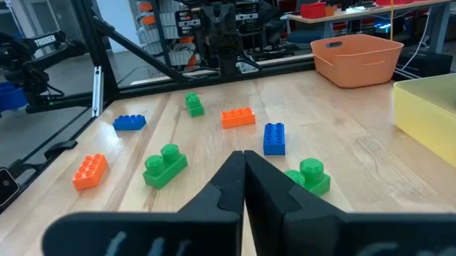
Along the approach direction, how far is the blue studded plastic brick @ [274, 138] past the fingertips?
10.0 inches forward.

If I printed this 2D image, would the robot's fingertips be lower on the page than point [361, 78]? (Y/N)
Y.

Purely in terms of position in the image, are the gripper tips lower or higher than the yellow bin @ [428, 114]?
The gripper tips are lower in the image.

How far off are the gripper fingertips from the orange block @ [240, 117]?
Roughly 14.5 inches.

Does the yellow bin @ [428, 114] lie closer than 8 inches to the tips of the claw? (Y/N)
N.

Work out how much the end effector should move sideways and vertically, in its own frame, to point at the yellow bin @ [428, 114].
It's 10.1 inches to the right and 2.0 inches down in the gripper's frame.

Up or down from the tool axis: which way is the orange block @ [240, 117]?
You'd move down.

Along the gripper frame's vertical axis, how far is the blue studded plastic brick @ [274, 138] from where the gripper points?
Move 4.3 inches down.

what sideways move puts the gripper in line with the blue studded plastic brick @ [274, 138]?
3.0 inches to the right or so.

